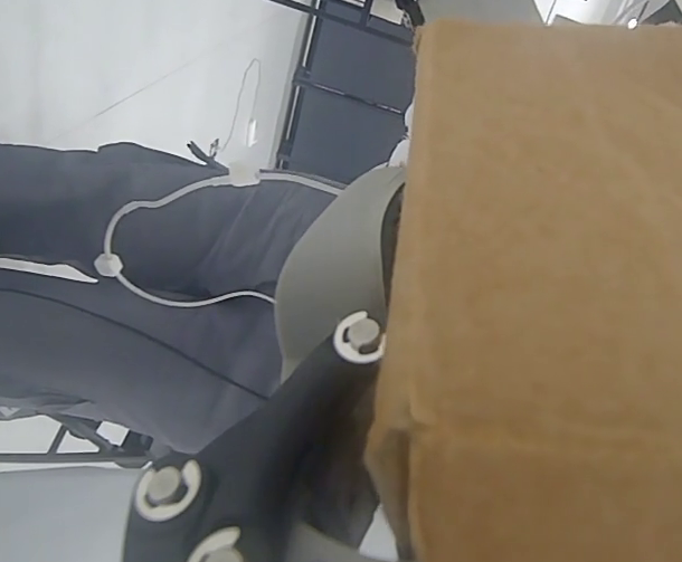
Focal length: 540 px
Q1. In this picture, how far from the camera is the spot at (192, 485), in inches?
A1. The spot at (192, 485) sits about 3.0 in away.

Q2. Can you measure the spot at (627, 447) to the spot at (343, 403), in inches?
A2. approx 1.6 in

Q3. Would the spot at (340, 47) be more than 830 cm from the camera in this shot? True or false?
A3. False.

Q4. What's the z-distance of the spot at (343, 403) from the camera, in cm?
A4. Depth: 8.4 cm.

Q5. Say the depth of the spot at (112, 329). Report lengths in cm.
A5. Estimated at 76.4 cm.

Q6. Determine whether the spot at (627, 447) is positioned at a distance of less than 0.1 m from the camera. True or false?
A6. True.

